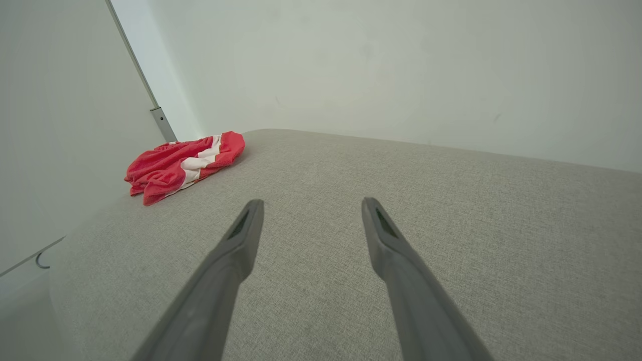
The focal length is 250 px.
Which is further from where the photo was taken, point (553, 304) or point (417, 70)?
point (417, 70)

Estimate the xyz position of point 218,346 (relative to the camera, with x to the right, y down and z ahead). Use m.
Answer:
(-0.026, 0.043, 0.061)

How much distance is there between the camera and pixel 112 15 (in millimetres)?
841

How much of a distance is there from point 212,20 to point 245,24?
150 millimetres

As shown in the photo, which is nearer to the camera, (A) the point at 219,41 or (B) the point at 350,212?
(B) the point at 350,212

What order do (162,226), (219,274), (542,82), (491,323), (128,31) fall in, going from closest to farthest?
1. (219,274)
2. (491,323)
3. (162,226)
4. (542,82)
5. (128,31)

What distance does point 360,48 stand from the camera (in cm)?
54.6

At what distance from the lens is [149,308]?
0.737 ft

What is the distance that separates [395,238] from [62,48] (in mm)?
1197

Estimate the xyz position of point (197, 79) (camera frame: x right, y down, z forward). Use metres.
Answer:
(-0.487, -0.392, 0.961)

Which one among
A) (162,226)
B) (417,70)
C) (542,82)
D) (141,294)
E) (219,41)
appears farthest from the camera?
(219,41)

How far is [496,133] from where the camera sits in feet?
1.576

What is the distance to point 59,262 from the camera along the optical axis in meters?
0.320

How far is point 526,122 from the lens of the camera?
44.3cm

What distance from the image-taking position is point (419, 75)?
507 mm

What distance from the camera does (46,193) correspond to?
79.8 cm

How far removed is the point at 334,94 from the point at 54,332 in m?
0.640

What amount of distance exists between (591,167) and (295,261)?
37.4 centimetres

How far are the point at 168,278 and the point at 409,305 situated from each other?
26.4 centimetres

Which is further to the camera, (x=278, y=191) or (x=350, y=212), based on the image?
(x=278, y=191)

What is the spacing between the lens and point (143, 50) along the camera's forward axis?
936 mm

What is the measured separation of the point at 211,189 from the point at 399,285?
0.349 m

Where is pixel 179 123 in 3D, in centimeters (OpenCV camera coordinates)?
(-64.6, -25.6, 111.4)
